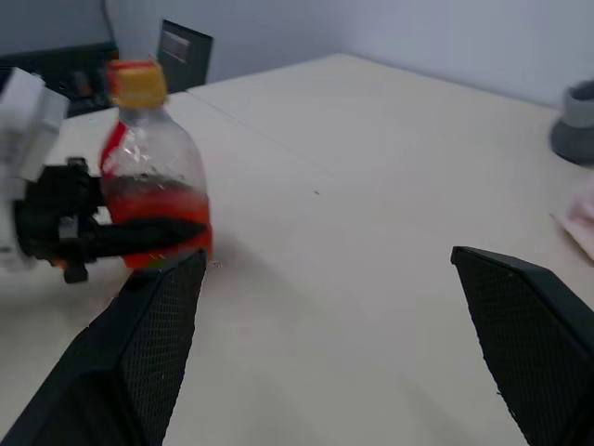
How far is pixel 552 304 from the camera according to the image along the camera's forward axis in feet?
0.217

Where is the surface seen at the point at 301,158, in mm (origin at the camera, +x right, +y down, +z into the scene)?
(10, -81, 438)

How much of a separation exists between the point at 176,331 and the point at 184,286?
11mm

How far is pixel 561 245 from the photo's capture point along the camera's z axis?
306mm

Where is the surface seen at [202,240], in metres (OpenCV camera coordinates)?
(-0.065, 0.010, 0.263)

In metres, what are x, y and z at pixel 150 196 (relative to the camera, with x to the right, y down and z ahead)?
(-0.088, -0.018, 0.224)

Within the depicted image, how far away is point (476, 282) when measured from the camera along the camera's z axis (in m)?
0.091

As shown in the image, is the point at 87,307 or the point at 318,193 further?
the point at 318,193

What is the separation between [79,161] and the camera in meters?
0.243

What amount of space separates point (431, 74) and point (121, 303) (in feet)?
2.437

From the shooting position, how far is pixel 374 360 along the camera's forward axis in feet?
0.744

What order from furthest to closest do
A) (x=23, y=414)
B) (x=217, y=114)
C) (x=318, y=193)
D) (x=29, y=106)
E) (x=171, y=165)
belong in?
1. (x=217, y=114)
2. (x=318, y=193)
3. (x=171, y=165)
4. (x=29, y=106)
5. (x=23, y=414)

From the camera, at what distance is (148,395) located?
0.214 feet

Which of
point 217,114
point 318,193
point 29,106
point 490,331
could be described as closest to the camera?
point 490,331

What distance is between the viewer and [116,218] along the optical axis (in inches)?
9.04

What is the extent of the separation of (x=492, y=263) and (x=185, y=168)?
0.194 m

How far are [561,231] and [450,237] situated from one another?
0.101 m

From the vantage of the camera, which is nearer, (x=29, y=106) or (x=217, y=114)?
(x=29, y=106)

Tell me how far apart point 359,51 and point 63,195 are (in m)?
0.735

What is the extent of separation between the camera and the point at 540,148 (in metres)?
0.443

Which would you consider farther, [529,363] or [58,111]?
[58,111]

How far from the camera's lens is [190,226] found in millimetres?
241

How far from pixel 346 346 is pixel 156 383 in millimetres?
185
